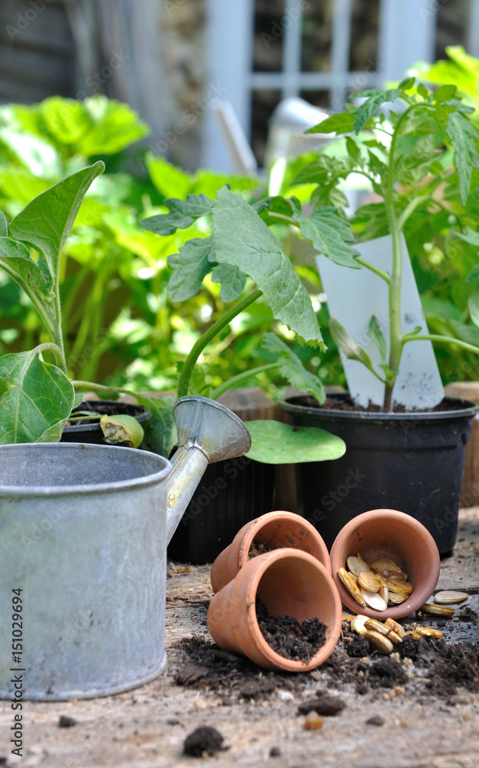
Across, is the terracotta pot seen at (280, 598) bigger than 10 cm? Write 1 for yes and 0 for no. 0
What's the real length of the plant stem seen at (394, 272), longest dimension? 17.1 cm.
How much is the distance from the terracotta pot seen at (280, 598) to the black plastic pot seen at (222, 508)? 11.8 cm.
